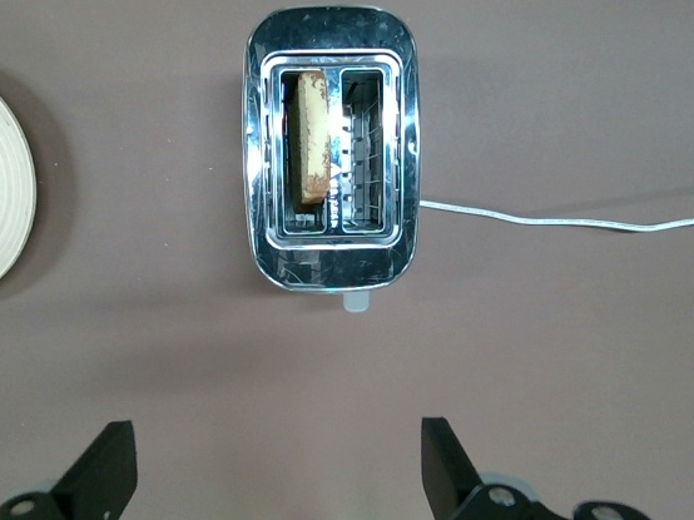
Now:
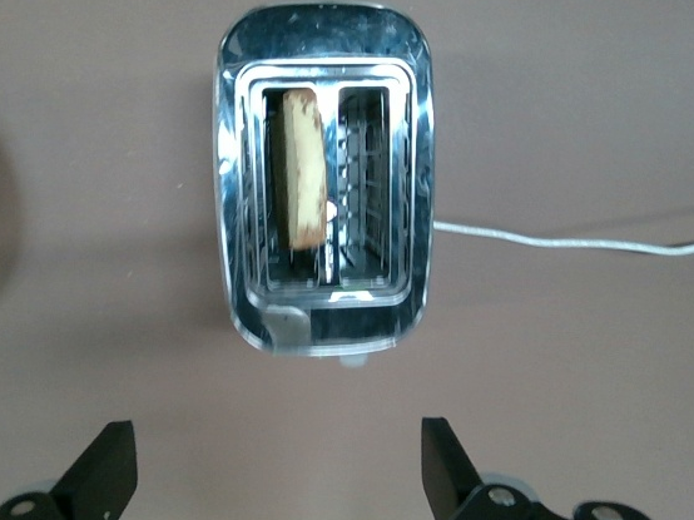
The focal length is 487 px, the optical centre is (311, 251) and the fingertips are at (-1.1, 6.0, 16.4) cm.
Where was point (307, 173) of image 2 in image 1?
[315, 133]
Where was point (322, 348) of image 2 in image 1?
[328, 287]
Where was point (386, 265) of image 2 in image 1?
[382, 220]
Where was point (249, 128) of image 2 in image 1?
[271, 105]
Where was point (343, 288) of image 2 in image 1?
[346, 234]
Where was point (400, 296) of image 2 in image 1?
[393, 240]
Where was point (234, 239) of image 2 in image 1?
[257, 192]
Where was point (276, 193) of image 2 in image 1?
[292, 166]
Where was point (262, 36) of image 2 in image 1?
[282, 31]
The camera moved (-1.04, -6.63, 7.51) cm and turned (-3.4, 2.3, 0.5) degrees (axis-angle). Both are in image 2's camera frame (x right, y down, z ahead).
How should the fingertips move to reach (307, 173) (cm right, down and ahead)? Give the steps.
In image 1: (315, 133)
Lens distortion: small
Corrected for the turn = (315, 133) rotated by (3.4, -2.3, -0.5) degrees = (294, 102)
Shift in y = 102 − 173 = -71 px
Pixels from centre = 102 − 251 = -149 px
Depth = (focal length × move down − pixels from centre × move ahead) / shift = (487 × (-6.63) − (-149) × 7.51) / (-71) = (-3228.81 − (-1118.99)) / (-71) = -2109.82 / (-71) = 29.7 cm
Right of the camera = (x − centre x) × depth / focal length = (307 − 311) × 29.7 / 487 = -0.2 cm
Down from the camera = (y − centre y) × depth / focal length = (173 − 251) × 29.7 / 487 = -4.8 cm
From the fingertips = (right, down, depth) − fingertips = (-0.2, -4.8, 29.7) − (-1.1, 6.0, 16.4) = (0.9, -10.8, 13.3) cm
Between the fingers? no
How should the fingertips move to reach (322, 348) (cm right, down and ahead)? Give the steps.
In image 1: (328, 287)
Lens distortion: small
Corrected for the turn = (328, 287) rotated by (3.4, -2.3, -0.5) degrees = (309, 258)
Shift in y = 258 − 348 = -90 px
Pixels from centre = 258 − 251 = 7 px
Depth = (focal length × move down − pixels from centre × move ahead) / shift = (487 × (-6.63) − 7 × 7.51) / (-90) = (-3228.81 − 52.57) / (-90) = -3281.38 / (-90) = 36.5 cm
Right of the camera = (x − centre x) × depth / focal length = (322 − 311) × 36.5 / 487 = 0.8 cm
Down from the camera = (y − centre y) × depth / focal length = (348 − 251) × 36.5 / 487 = 7.3 cm
From the fingertips = (right, down, depth) − fingertips = (0.8, 7.3, 36.5) − (-1.1, 6.0, 16.4) = (1.9, 1.3, 20.1) cm
Between the fingers? no
